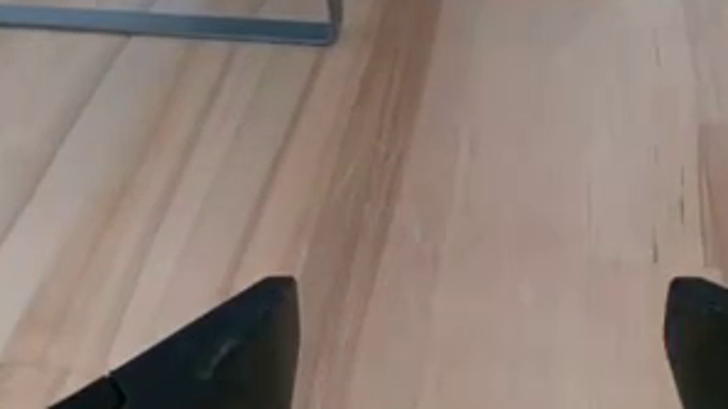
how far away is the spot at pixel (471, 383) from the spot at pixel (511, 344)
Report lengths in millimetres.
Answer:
18
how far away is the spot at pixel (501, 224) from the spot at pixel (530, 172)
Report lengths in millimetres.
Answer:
28
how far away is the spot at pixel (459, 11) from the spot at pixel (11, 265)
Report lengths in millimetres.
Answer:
219
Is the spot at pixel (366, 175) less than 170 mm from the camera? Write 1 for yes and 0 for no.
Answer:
0
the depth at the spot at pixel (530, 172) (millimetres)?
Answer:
296
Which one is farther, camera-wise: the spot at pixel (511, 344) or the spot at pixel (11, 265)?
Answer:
spot at pixel (11, 265)
